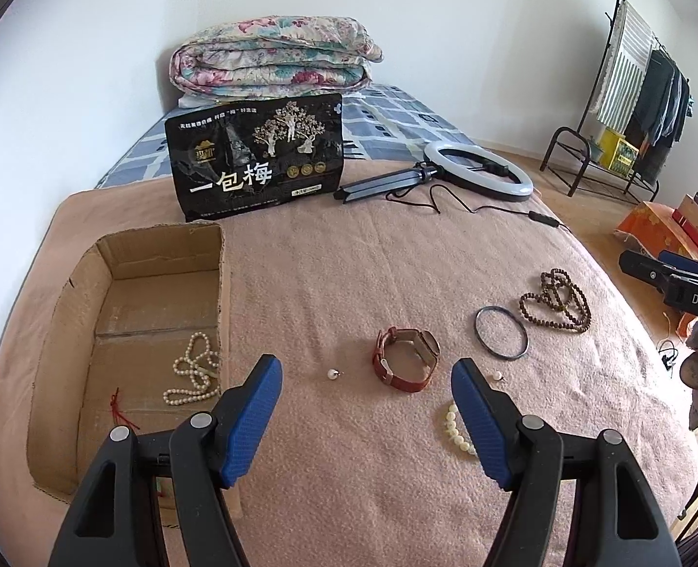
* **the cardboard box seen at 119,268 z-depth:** 27 cm
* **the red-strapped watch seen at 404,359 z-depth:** 26 cm
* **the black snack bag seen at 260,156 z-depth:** 36 cm
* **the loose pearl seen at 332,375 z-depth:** 24 cm
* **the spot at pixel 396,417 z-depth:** 22 cm
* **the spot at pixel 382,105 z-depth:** 96 cm
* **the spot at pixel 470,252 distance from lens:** 38 cm
